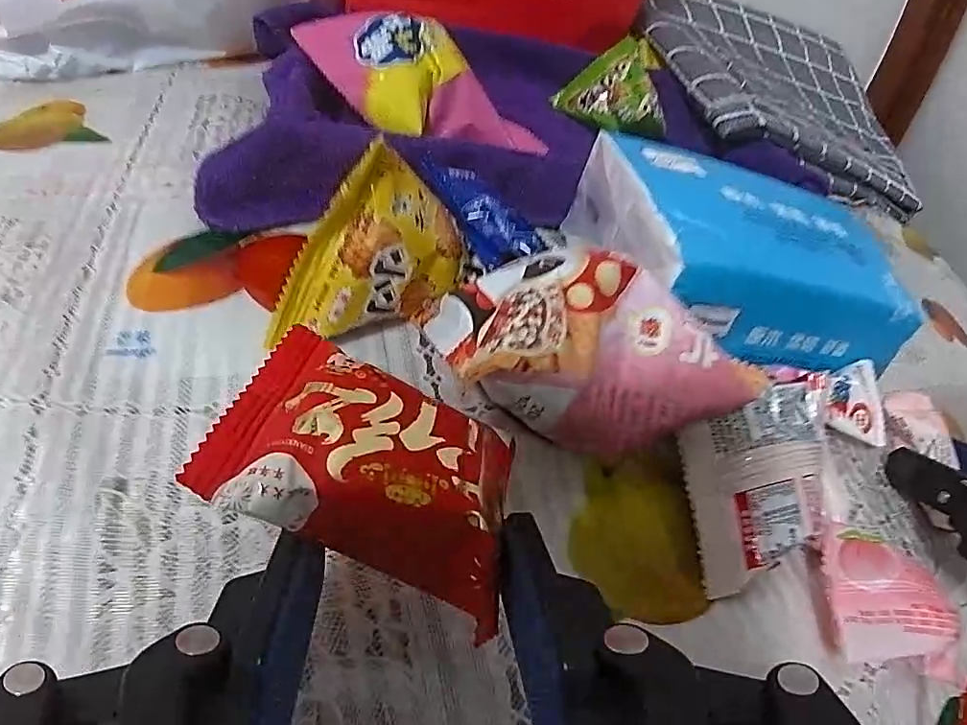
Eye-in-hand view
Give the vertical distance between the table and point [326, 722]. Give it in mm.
Measured up from the table, point [326, 722] is at 0 mm.

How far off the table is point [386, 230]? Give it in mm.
Point [386, 230] is 39 mm above the table.

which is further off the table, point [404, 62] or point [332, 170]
The one that's higher is point [404, 62].

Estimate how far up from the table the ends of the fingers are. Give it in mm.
The fingertips are 16 mm off the table.

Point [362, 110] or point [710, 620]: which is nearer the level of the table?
The one that's lower is point [710, 620].

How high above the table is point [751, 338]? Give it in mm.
Measured up from the table, point [751, 338] is at 25 mm.

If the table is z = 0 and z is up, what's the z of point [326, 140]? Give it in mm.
Measured up from the table, point [326, 140] is at 33 mm.

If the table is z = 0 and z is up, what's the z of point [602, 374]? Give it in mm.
Measured up from the table, point [602, 374] is at 37 mm.

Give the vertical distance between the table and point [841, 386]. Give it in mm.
Measured up from the table, point [841, 386] is at 18 mm.

